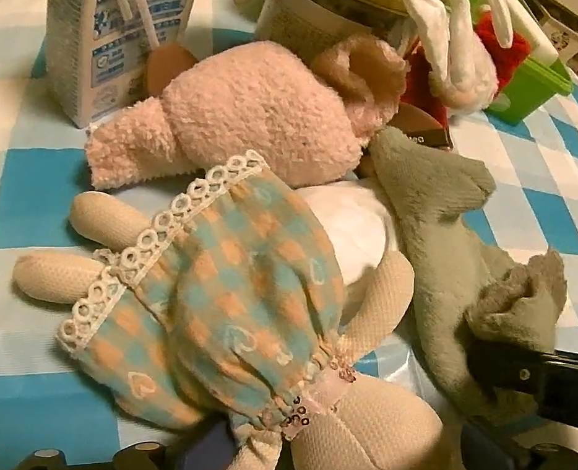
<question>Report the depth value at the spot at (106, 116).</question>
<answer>roughly 22.4 cm</answer>
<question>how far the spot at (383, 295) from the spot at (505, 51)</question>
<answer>roughly 21.0 cm</answer>
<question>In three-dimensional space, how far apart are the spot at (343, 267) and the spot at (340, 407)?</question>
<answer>roughly 5.5 cm</answer>
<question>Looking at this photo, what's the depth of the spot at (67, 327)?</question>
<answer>roughly 14.1 cm</answer>
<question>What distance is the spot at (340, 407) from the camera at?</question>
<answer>roughly 14.0 cm</answer>
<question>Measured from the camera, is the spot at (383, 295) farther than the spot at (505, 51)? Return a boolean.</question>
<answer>false</answer>
